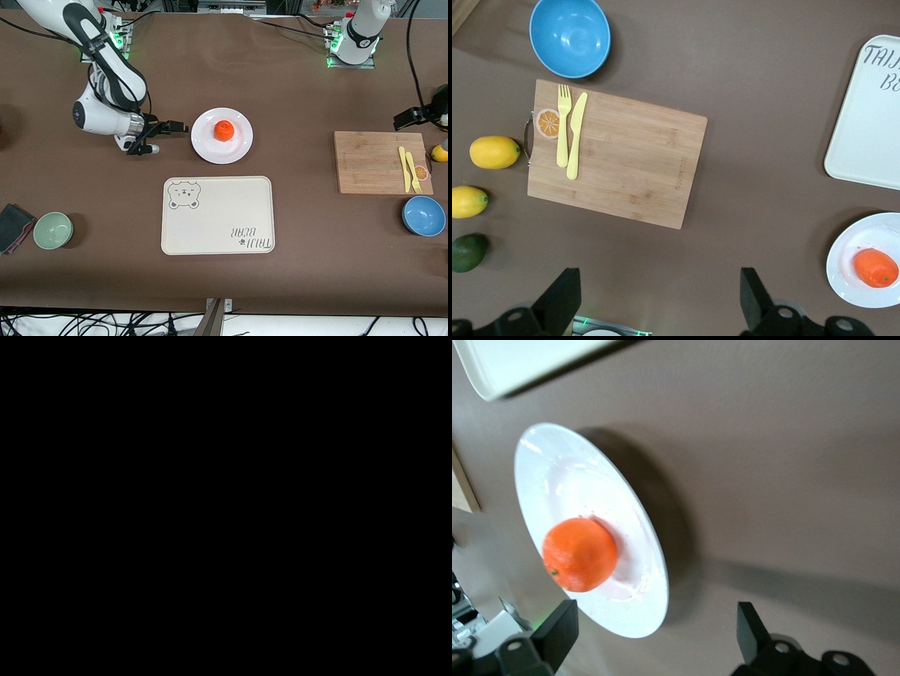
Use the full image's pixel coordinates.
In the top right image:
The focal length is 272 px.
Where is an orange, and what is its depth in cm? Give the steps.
Pixel: (876, 267)
Edge pixels: (863, 282), (886, 254)
Apparent span = √((886 − 863)² + (282 − 254)²) = 36 px
Real span ≈ 7.2 cm
Distance from the camera = focal length × real span ÷ apparent span = 272 × 7.2 ÷ 36 = 54.4 cm
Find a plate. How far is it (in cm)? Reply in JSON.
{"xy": [847, 280], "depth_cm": 59.1}
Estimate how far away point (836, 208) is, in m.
0.564
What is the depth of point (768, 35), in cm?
48.9
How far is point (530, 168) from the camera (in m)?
0.554
